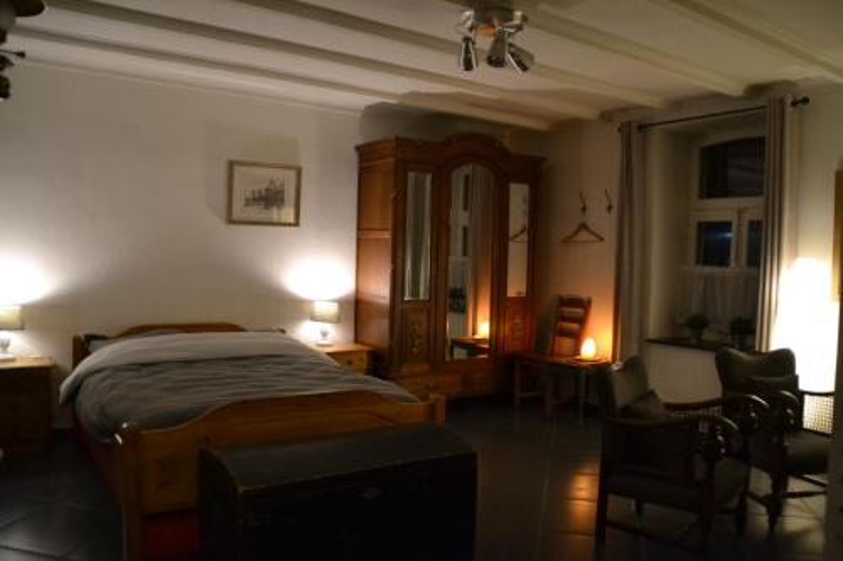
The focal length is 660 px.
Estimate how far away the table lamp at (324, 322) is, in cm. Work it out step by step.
Opposite edges: (324, 299), (324, 346)
True size ≈ 36.8 cm
Size in the image = 346 − 299 = 47 px
Distance from the camera = focal length × true size ÷ size in the image = 660 × 36.8 ÷ 47 = 516.8 cm
